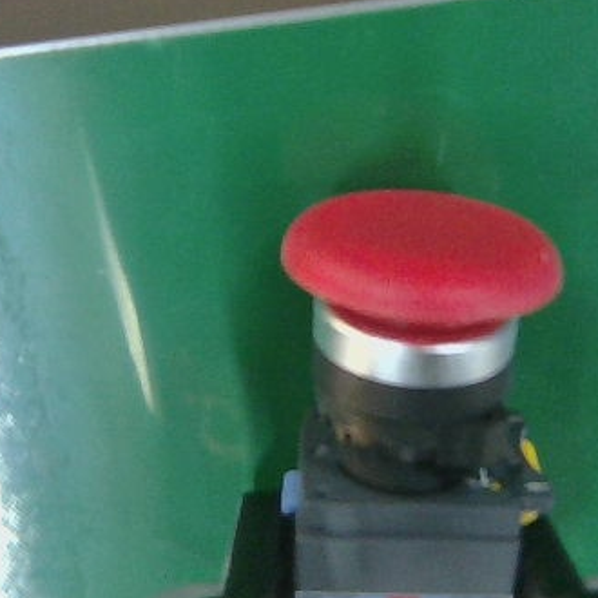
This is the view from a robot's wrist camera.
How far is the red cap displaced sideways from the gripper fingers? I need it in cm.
0.2 centimetres to the right
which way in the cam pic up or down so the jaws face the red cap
up
